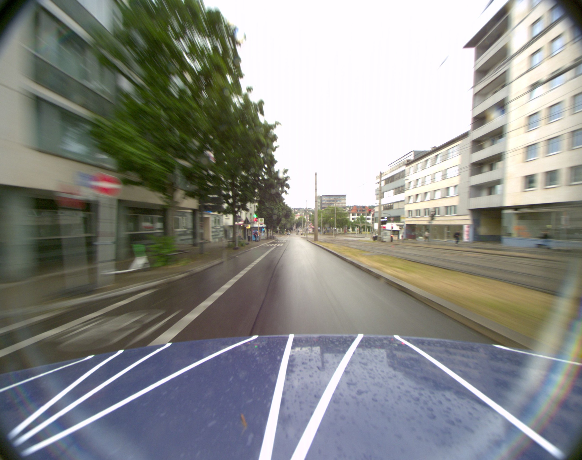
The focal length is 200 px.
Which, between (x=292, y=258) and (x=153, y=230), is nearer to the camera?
(x=292, y=258)

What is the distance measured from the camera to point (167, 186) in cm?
882

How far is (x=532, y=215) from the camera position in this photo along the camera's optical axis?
21.0m

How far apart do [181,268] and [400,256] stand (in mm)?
11704

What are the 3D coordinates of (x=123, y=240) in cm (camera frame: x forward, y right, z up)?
(999, -823, -39)

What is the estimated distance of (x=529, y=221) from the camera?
21.0m

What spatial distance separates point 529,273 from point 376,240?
24897mm

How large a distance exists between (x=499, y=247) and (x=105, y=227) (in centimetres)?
3306

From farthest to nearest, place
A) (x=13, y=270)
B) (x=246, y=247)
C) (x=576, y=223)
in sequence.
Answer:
1. (x=246, y=247)
2. (x=13, y=270)
3. (x=576, y=223)

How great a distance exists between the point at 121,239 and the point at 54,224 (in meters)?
3.32

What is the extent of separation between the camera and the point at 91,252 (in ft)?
36.5

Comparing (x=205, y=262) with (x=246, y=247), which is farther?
(x=246, y=247)

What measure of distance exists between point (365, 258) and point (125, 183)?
11074 millimetres

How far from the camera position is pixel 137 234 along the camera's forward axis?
14.2m

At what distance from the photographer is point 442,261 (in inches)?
390

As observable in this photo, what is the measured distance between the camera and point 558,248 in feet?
50.7

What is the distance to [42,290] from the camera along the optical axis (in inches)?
235

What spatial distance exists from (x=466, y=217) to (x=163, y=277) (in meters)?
33.7

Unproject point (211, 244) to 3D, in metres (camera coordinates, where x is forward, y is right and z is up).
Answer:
(24.28, -9.57, -1.38)

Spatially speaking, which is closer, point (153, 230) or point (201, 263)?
point (201, 263)

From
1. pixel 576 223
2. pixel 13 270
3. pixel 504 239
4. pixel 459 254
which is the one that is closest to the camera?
pixel 576 223

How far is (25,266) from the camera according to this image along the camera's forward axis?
6.47 m

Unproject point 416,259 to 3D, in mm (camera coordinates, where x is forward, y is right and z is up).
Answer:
(10421, 6326, -1412)
